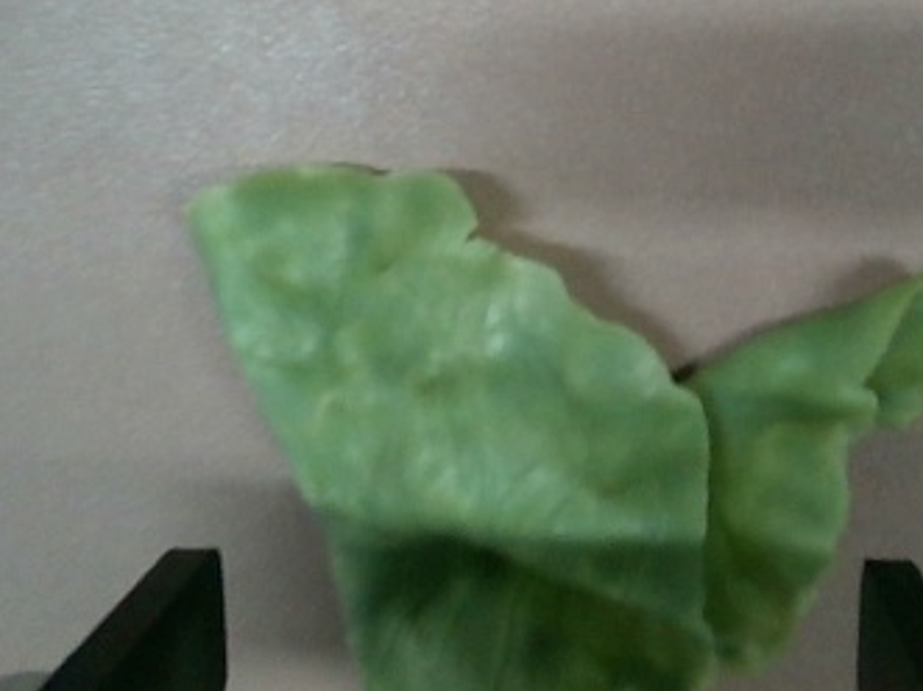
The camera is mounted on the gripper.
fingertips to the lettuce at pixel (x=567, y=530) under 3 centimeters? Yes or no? Yes.
